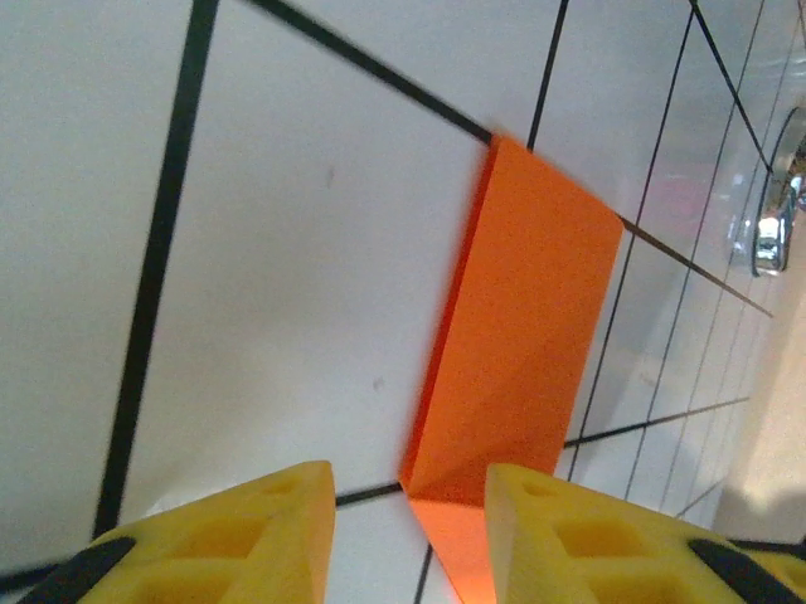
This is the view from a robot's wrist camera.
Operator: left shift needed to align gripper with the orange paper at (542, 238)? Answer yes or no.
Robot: No
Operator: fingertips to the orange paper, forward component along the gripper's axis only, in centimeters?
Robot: 8.5 centimeters
